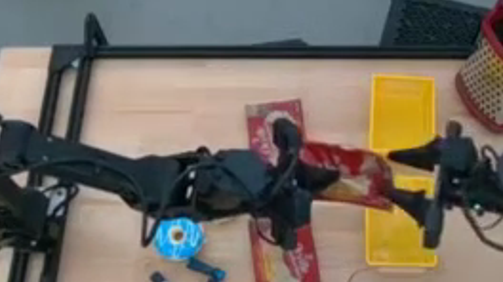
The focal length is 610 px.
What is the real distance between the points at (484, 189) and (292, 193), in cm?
24.1
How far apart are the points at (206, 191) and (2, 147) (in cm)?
23.2
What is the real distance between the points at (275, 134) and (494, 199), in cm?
29.3
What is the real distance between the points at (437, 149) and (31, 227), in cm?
59.5
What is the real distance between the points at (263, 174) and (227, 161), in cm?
10.1
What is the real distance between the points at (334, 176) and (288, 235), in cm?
10.5
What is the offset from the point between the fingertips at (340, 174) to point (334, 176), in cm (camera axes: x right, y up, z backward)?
-0.9, -0.2, 1.3
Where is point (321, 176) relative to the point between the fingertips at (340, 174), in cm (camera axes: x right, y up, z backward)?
-2.9, -0.1, 2.9
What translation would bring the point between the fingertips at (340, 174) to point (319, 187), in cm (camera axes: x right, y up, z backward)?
-3.1, -1.7, 2.3
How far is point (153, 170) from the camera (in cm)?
75.0
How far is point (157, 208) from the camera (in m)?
0.750
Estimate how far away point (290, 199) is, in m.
0.757
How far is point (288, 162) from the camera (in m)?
0.821
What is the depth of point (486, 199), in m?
0.765
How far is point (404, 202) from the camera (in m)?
0.790
